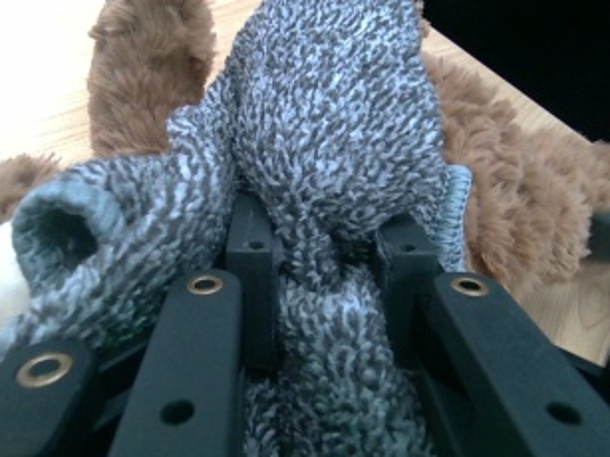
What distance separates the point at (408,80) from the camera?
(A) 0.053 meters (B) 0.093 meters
B
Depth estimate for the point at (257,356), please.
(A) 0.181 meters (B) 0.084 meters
B
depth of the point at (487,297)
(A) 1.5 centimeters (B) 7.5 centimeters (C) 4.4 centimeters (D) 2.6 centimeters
B
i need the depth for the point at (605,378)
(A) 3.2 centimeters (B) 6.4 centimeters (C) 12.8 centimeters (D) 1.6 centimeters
B
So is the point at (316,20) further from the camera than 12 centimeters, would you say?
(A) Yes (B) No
B
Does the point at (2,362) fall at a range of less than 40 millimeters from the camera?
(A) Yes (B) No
B
